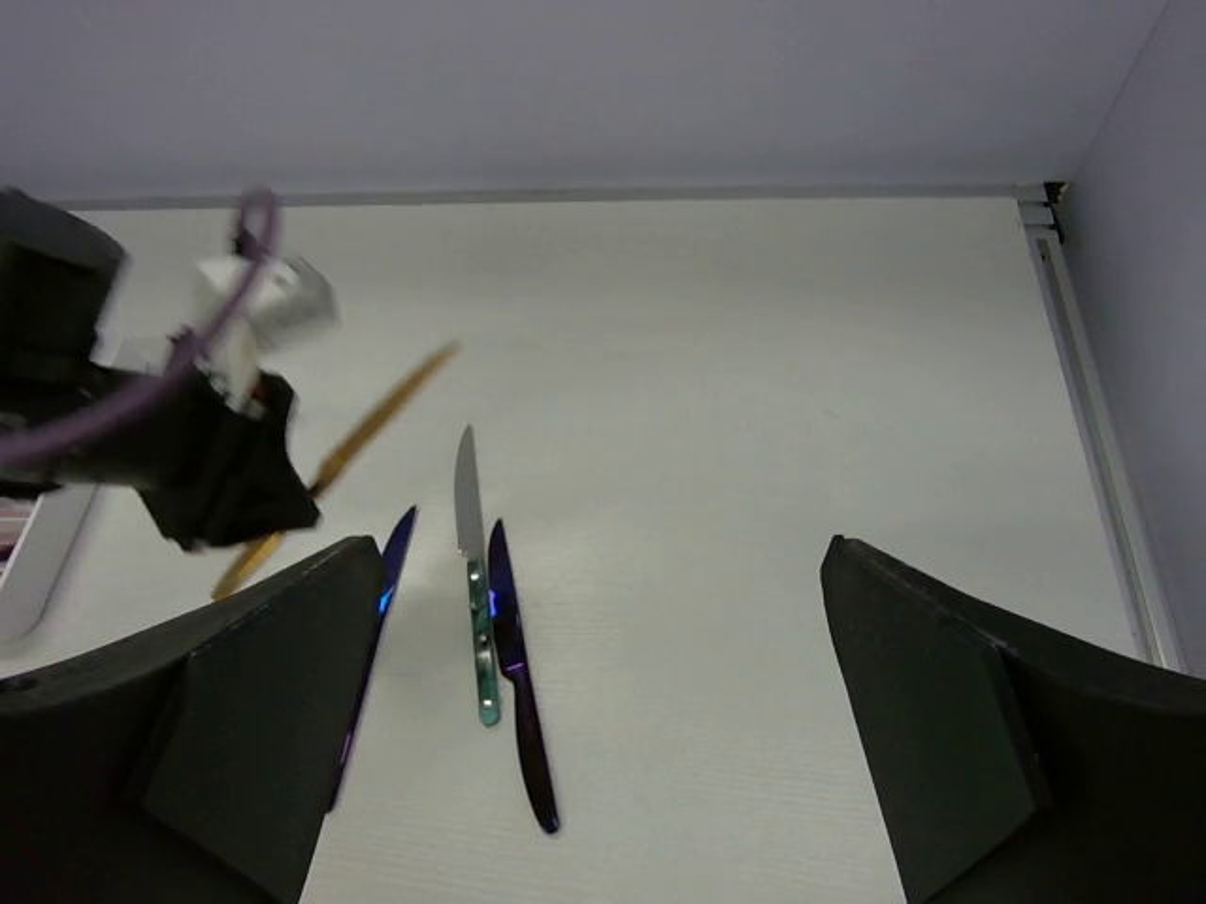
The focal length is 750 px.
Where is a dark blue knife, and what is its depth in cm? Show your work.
Pixel: (504, 601)
Edges: (490, 535), (546, 832)
Span in pixels = √((546 - 490)² + (832 - 535)²) = 302 px
Actual span ≈ 19.9 cm
Distance = focal length · actual span / span in pixels = 750 · 19.9 / 302 = 49.4 cm
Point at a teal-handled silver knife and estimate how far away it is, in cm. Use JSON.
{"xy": [466, 498], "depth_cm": 56.1}
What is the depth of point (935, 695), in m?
0.10
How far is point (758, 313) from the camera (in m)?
0.62
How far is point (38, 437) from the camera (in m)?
0.28
